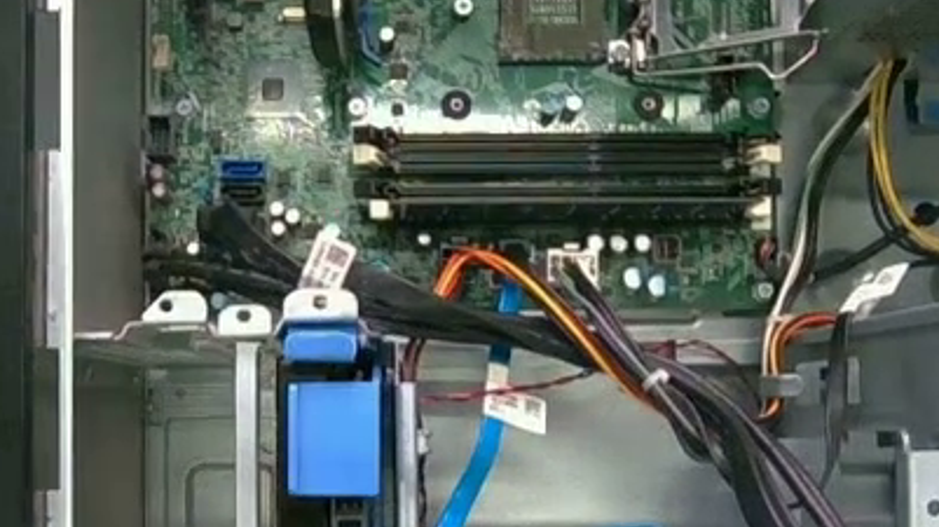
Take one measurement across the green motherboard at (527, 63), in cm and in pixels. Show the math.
True span ≈ 22.8 cm
Edge pixels: (146, 63), (743, 63)
Span in the image = 743 - 146 = 597 px
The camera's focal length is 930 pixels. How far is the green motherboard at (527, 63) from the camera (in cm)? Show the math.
Depth = focal length · true span / span in the image = 930 · 22.8 / 597 = 35.5 cm
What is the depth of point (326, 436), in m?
0.22
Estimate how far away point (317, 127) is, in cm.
36.0
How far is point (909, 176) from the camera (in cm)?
37.1
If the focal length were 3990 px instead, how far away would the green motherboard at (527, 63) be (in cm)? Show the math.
Depth = focal length · true span / span in the image = 3990 · 22.8 / 597 = 152.4 cm
